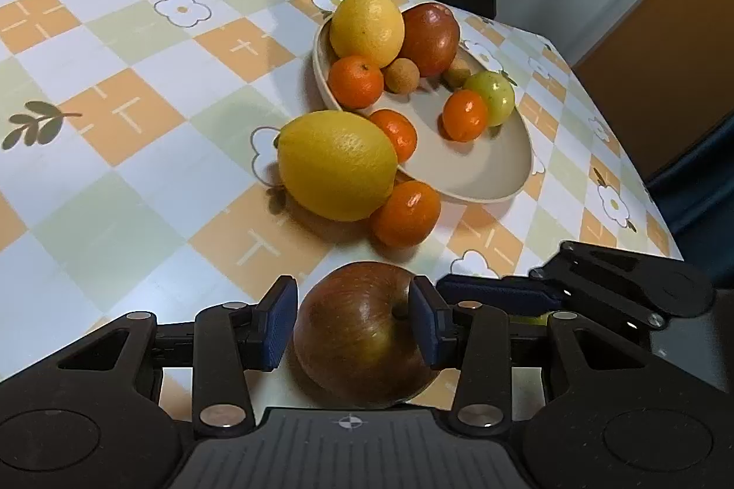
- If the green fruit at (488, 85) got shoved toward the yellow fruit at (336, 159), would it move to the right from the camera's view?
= no
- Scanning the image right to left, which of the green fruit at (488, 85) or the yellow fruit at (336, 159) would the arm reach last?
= the yellow fruit
